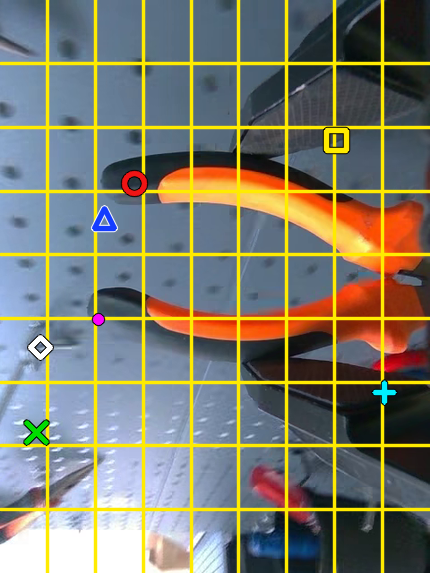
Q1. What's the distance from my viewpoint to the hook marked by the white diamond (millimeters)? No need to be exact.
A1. 208

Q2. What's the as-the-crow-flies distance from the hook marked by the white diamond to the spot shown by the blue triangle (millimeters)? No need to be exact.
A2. 99

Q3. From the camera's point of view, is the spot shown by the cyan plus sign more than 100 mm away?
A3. No.

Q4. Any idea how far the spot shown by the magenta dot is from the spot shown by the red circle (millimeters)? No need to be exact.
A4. 36

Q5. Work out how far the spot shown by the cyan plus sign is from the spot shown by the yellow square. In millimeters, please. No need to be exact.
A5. 58

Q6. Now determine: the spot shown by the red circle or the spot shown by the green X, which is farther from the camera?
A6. spot shown by the green X

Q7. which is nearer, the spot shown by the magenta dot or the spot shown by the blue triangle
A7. spot shown by the magenta dot

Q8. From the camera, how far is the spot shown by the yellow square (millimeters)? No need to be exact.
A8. 84

